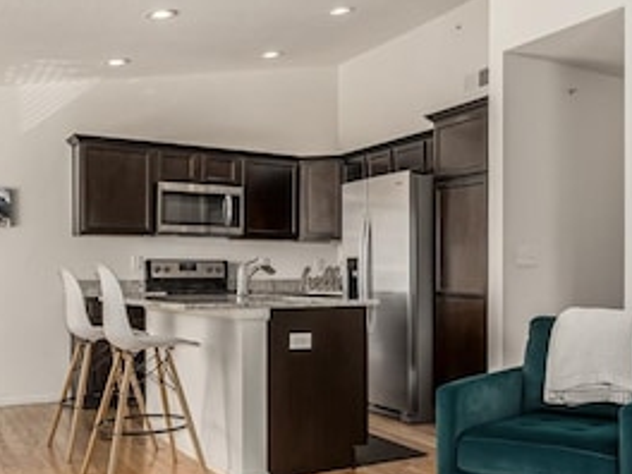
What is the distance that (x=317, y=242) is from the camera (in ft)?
23.6

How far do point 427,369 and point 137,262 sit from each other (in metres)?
2.70

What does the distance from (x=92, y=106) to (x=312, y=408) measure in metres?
3.65

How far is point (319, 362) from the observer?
4119 millimetres

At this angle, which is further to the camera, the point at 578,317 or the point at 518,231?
the point at 518,231

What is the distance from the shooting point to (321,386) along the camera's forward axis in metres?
4.13

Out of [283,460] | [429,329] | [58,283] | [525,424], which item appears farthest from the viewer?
[58,283]

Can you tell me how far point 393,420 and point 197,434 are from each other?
1672 millimetres

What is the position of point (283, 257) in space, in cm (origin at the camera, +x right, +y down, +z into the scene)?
(-28, 19, 714)

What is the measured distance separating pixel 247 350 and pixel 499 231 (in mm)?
1627

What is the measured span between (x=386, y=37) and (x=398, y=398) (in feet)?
9.50

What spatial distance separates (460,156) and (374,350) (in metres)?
1.58

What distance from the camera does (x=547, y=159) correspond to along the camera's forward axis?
15.4 ft

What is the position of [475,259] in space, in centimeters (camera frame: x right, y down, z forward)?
(104, 15, 499)

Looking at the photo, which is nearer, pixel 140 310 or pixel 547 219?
pixel 547 219

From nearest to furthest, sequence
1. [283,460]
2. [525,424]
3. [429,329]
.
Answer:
[525,424] → [283,460] → [429,329]

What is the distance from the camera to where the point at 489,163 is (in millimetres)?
4613

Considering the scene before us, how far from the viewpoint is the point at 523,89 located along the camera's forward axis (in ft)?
15.0

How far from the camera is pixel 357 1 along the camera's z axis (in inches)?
200

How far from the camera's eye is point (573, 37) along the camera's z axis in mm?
4213

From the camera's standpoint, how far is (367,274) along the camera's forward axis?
574 cm

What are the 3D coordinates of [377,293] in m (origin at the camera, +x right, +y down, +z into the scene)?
(0.46, 0.41, 5.62)
